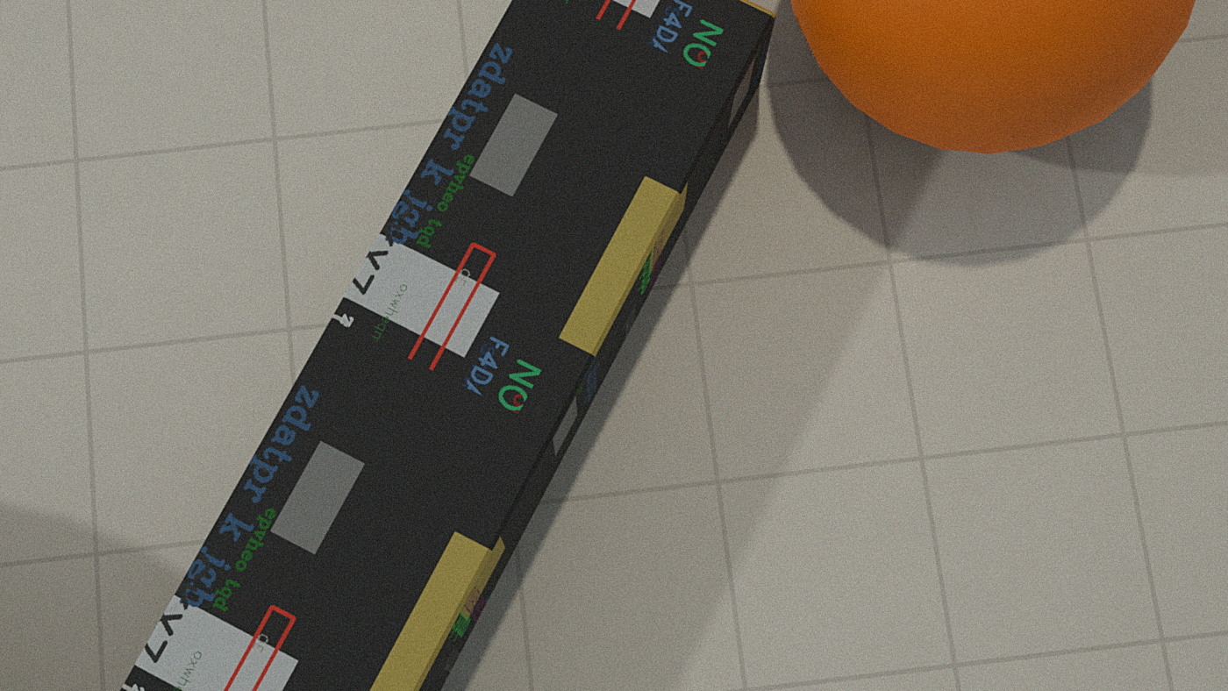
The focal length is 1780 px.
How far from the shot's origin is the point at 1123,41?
0.321 metres

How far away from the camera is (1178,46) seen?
1.260ft

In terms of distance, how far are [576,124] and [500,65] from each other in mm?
19

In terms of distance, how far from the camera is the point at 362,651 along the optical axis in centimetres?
31.6

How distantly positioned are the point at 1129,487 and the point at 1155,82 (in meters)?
0.088

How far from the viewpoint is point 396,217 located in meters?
0.335

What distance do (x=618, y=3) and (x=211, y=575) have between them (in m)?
0.133

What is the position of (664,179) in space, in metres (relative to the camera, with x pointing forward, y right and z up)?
(0.337, 0.010, 0.032)

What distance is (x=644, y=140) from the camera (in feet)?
1.112

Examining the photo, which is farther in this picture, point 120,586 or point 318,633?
point 120,586

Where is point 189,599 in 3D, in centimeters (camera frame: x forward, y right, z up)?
(31.8, -7.6, -4.5)

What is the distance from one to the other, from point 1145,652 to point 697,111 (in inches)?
5.49

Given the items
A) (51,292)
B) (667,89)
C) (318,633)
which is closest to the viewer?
(318,633)

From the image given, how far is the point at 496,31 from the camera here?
1.129 feet

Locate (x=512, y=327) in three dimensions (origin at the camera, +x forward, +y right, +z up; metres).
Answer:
(0.330, -0.019, 0.003)

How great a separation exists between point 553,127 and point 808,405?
79 millimetres

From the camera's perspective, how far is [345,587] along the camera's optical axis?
319mm

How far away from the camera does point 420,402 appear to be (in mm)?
327

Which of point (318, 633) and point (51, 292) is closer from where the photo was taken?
point (318, 633)

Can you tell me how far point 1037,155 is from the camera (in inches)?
14.88

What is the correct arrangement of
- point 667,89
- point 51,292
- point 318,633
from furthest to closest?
point 51,292 > point 667,89 > point 318,633

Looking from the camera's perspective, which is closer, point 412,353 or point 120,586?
point 412,353

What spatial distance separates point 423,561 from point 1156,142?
0.181m
